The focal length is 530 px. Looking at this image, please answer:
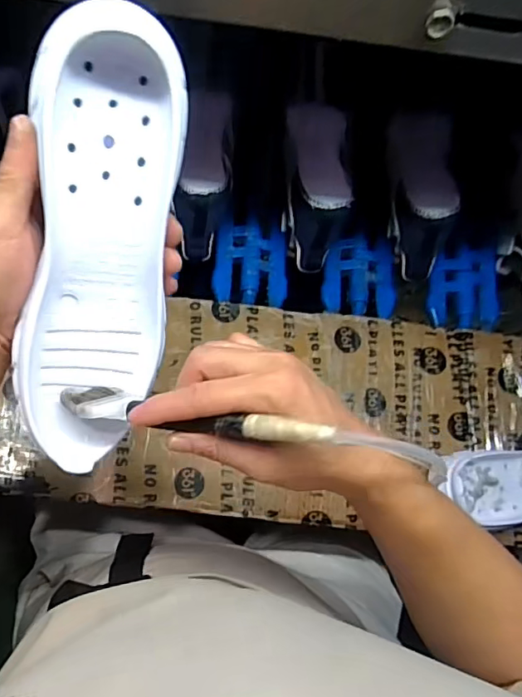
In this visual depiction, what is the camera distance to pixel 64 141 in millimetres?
304

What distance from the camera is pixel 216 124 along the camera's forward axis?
0.68 meters

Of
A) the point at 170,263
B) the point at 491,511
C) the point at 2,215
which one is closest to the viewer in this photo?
the point at 2,215

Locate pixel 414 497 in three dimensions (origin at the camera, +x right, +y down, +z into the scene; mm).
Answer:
(94, 94, 336)

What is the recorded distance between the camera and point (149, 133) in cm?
32.0

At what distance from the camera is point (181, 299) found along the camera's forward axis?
0.63 metres

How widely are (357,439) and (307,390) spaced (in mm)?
40

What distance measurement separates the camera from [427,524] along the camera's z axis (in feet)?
1.11

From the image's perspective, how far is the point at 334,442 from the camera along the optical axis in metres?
0.29

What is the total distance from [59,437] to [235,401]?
5.29 inches

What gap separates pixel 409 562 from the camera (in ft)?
1.19

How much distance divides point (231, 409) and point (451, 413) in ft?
1.40

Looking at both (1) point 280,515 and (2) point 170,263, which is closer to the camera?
(2) point 170,263

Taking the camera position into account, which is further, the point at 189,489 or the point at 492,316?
the point at 492,316

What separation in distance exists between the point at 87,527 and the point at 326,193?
500 millimetres

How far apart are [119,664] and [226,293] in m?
0.50

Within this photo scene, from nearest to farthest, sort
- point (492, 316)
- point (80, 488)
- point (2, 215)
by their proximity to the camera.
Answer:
point (2, 215)
point (80, 488)
point (492, 316)

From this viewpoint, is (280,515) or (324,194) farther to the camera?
(324,194)

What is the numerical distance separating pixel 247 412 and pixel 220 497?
292 millimetres

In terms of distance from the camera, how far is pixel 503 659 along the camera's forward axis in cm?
35.9

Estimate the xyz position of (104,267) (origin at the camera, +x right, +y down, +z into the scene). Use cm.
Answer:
(-10.0, -5.0, 33.6)

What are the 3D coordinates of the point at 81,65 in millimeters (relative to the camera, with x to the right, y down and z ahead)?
(-97, -147, 296)

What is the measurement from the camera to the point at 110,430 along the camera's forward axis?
36.1cm
